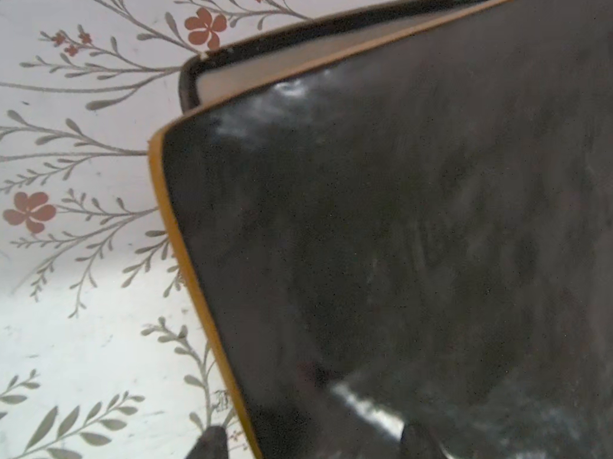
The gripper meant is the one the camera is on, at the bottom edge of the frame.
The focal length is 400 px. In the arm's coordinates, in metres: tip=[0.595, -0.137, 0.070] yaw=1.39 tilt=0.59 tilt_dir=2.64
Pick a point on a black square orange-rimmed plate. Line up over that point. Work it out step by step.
Black square orange-rimmed plate: pixel (461, 215)
Going straight down, the gripper lands at: (306, 427)
Gap right in the picture ~ 0.049 m
Gap up in the picture ~ 0.054 m
Picture right, in the arm's axes = (cos(yaw), sin(yaw)) = (cos(1.39), sin(1.39)) = (0.180, 0.984)
Picture up, in the arm's axes = (-sin(yaw), cos(yaw)) = (-0.984, 0.180)
Move = gap right * picture right + gap up * picture up = 0.049 * (0.180, 0.984) + 0.054 * (-0.984, 0.180) = (-0.044, 0.058) m
New position = tip + move = (0.595, -0.137) + (-0.044, 0.058) = (0.551, -0.079) m
Distance to move = sqrt((-0.044)**2 + 0.058**2) = 0.073 m
Lined up already (within 0.02 m)? 0.073 >= 0.02, so no
